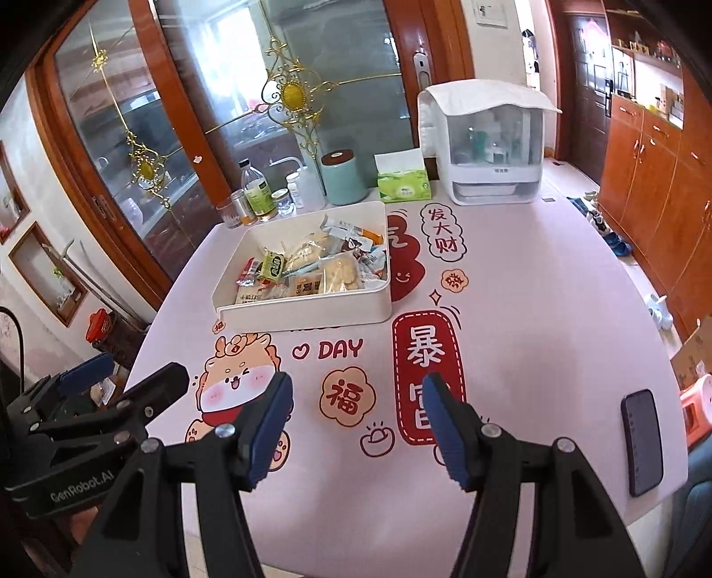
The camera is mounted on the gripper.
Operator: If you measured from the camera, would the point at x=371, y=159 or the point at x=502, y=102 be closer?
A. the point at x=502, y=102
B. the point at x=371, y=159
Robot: A
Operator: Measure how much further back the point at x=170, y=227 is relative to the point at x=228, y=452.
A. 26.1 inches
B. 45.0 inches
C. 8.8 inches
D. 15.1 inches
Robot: B
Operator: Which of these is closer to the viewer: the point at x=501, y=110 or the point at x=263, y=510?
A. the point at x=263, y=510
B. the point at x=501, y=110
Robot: A
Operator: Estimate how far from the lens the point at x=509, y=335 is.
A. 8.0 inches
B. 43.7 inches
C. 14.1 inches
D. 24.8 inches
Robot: C
